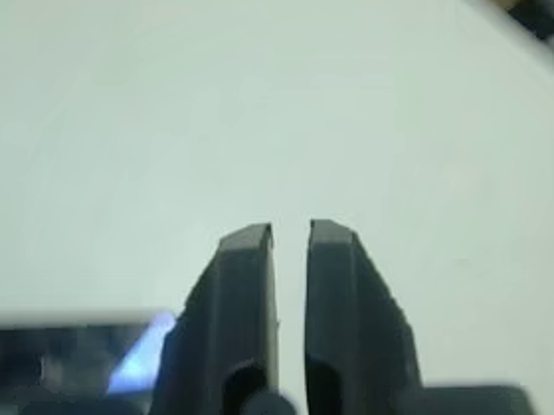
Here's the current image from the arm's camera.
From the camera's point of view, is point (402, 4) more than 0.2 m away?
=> Yes
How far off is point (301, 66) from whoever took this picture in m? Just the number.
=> 0.390
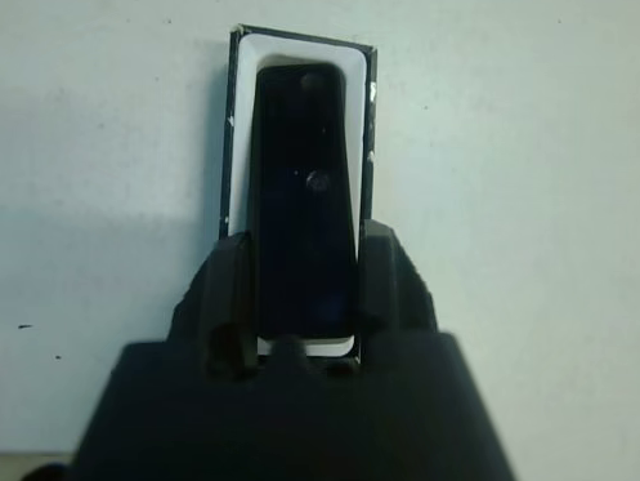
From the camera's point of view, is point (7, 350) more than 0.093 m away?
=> Yes
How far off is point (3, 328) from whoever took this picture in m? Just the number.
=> 0.117
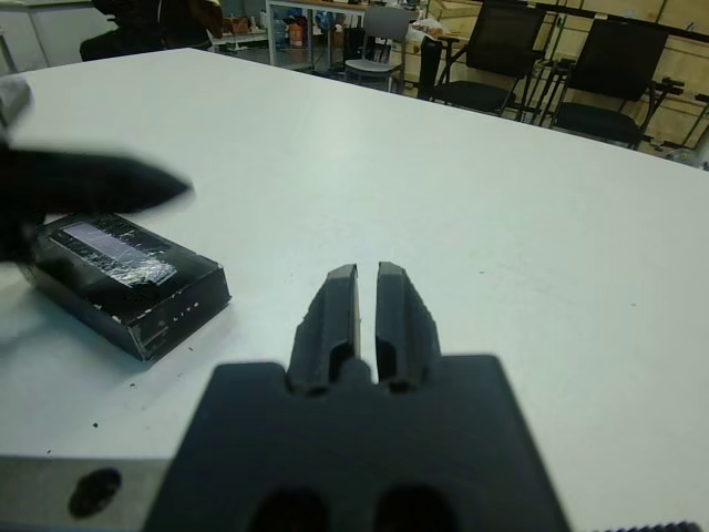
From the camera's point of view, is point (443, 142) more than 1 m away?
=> No
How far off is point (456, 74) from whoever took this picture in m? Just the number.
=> 2.253
